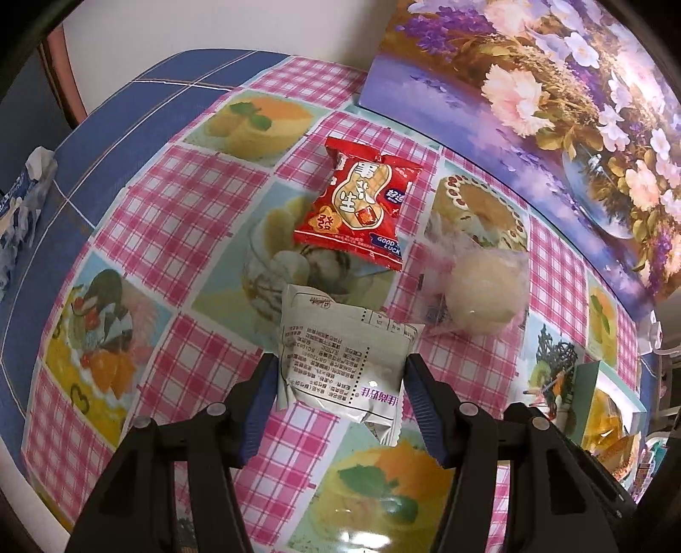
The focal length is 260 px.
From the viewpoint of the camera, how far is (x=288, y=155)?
203mm

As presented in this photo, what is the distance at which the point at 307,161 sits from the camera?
203mm

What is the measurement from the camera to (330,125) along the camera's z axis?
0.735ft

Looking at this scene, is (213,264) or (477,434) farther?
(213,264)

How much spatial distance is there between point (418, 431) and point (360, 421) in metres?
0.07

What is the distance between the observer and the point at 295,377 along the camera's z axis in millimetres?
108

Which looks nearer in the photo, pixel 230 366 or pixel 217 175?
pixel 230 366

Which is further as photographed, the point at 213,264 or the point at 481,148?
the point at 481,148

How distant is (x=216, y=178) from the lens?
7.32 inches

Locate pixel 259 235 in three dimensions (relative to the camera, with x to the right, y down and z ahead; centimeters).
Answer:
(-5.6, -4.0, 17.5)

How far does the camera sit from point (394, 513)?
0.13m

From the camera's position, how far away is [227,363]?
0.15 meters

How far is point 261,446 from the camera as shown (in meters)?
0.13

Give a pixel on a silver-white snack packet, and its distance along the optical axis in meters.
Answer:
(340, 362), 0.112 meters

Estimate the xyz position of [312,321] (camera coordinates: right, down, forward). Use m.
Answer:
(-0.012, 0.013, 0.116)

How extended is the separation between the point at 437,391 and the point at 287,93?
324mm

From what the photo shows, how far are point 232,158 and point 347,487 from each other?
0.881 feet

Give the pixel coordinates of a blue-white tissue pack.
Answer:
[21,204]

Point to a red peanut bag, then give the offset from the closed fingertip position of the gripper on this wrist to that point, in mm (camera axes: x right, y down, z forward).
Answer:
(360, 206), offset (13, -86, 21)

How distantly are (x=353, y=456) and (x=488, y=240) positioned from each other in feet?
0.68
